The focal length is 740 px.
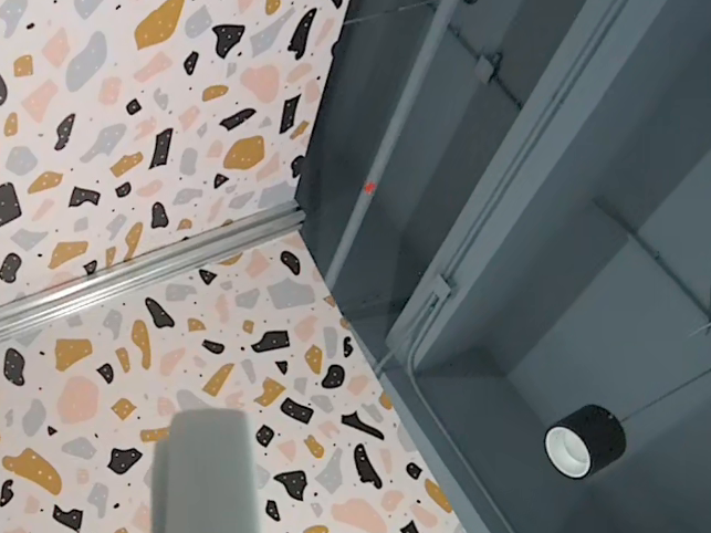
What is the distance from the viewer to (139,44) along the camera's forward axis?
74.9cm

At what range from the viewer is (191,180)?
94.3 cm

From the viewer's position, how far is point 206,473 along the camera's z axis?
8.6cm

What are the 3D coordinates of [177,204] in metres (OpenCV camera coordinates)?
(-0.235, -0.072, 0.956)

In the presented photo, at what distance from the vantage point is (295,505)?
91.7 cm

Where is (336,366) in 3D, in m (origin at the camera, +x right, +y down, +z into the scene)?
(-0.033, 0.136, 1.047)

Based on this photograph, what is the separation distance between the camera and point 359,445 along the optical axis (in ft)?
3.281

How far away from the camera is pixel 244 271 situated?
41.71 inches

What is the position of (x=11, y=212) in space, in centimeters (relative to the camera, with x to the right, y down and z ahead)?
(-38.2, -5.6, 77.9)

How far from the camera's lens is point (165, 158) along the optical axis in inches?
34.80

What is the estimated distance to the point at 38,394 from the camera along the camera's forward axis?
2.817ft

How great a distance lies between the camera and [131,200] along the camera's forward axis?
0.896m
